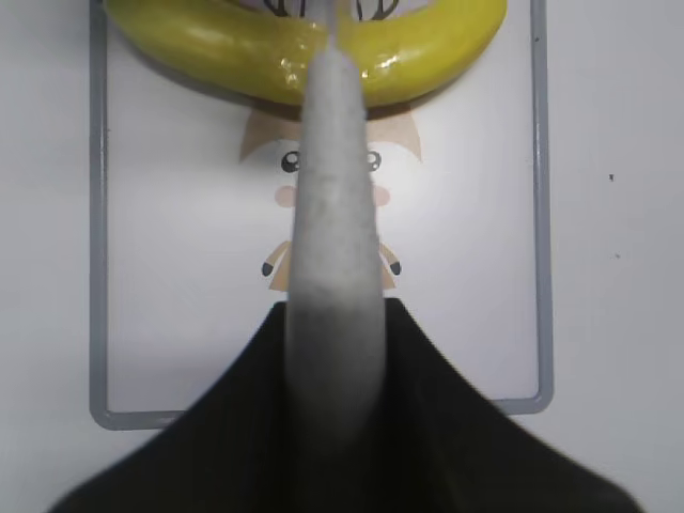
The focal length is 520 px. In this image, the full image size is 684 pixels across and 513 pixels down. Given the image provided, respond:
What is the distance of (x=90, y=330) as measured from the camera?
0.254m

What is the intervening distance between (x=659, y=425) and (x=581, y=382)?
0.154 ft

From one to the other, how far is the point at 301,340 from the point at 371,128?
183mm

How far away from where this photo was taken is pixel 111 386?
25.2 centimetres

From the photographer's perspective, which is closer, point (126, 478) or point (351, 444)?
point (126, 478)

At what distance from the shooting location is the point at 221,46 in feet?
0.751

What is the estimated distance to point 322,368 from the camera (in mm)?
92

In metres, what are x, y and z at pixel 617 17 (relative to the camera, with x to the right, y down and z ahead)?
(0.139, -0.112, 0.269)

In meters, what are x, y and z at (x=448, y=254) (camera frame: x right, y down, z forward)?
(0.052, 0.009, 0.262)

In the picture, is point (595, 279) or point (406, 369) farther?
point (595, 279)

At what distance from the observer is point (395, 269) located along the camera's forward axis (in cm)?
26.1

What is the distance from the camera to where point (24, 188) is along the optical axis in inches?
10.07

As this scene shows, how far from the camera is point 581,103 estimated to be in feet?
0.881

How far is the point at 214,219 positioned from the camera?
10.10 inches

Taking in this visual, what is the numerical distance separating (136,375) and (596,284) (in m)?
0.233

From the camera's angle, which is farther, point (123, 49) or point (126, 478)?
point (123, 49)

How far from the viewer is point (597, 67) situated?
269 millimetres

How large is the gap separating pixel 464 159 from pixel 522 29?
72 millimetres

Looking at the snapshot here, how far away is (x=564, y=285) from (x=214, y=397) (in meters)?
0.229

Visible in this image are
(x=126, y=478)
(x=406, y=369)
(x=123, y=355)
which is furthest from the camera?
(x=123, y=355)

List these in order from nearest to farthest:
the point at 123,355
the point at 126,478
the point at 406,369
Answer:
1. the point at 126,478
2. the point at 406,369
3. the point at 123,355

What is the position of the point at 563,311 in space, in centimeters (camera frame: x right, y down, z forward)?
(11.2, 3.8, 26.8)

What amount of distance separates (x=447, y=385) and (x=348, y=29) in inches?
7.51
